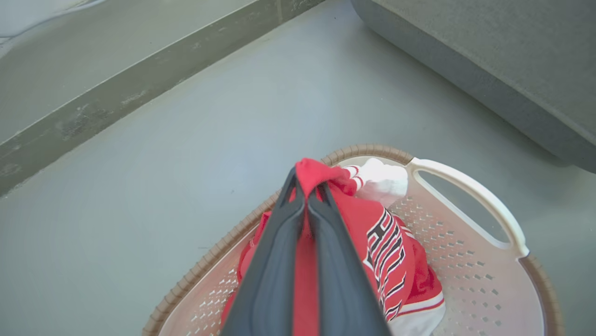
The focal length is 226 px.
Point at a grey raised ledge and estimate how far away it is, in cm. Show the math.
Pixel: (116, 88)
Endpoints: (139, 61), (160, 94)
Apparent span = sqrt((160 - 139)^2 + (94 - 61)^2) = 39 px
Physical span ≈ 6.7 cm
Depth = focal length * physical span / apparent span = 226 * 6.7 / 39 = 38.8 cm
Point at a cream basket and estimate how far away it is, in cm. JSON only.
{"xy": [481, 191], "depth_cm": 17.0}
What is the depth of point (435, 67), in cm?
37.2
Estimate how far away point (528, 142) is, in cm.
36.9
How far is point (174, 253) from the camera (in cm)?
30.4
